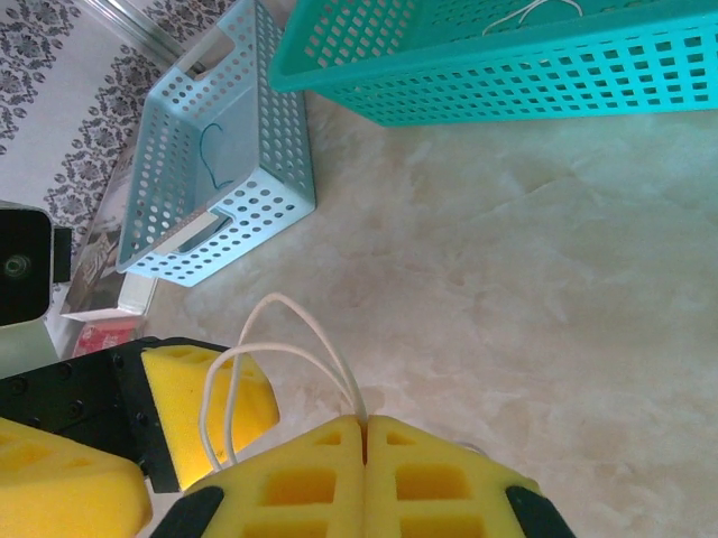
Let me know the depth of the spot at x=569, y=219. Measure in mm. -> 269 millimetres
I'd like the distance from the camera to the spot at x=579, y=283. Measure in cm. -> 25.2 centimetres
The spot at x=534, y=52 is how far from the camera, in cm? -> 20.2 centimetres
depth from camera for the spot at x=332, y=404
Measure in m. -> 0.325 metres
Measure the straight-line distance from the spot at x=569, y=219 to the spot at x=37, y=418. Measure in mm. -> 280 millimetres
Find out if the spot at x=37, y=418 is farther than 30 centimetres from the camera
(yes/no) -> No
